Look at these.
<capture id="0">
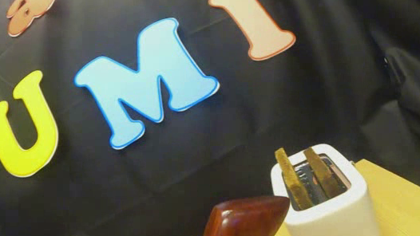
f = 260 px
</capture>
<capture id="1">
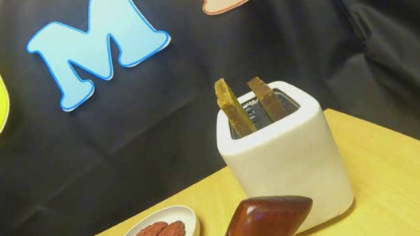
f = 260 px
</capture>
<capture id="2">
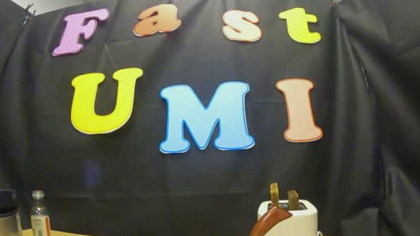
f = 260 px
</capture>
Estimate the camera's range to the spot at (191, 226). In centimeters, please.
approximately 84.1 centimeters

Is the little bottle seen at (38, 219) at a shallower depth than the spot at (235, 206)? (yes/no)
yes

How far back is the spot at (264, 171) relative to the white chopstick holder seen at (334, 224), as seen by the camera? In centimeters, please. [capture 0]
approximately 45.5 centimeters

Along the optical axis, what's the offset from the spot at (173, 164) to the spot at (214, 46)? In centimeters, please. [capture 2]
approximately 18.2 centimeters

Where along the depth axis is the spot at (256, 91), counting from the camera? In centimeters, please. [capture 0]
approximately 71.6 centimeters

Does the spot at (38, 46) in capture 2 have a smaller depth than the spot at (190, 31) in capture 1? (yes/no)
no

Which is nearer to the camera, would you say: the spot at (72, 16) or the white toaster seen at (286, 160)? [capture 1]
the white toaster seen at (286, 160)

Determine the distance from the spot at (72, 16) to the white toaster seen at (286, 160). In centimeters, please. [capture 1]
approximately 70.8 centimeters

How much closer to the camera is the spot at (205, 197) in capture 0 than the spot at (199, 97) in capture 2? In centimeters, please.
30.4 centimeters

